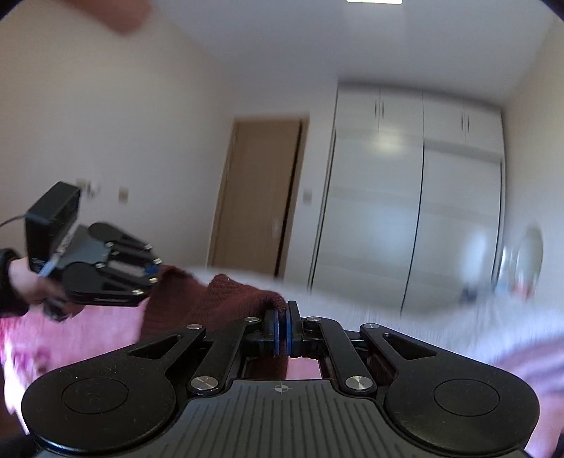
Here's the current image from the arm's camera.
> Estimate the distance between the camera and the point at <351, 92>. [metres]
2.20
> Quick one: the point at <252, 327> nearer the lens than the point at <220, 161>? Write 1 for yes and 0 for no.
1
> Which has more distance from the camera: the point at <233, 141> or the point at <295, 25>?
point at <233, 141>
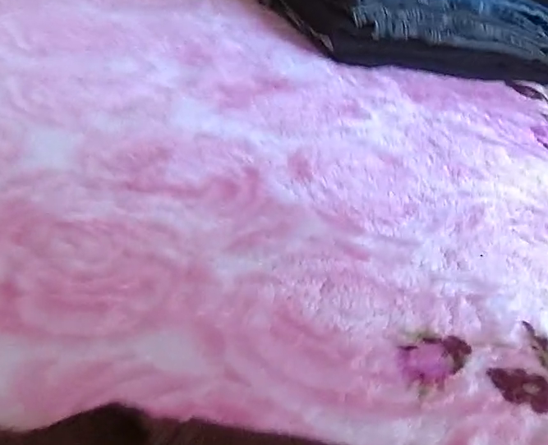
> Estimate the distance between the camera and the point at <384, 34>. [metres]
0.59
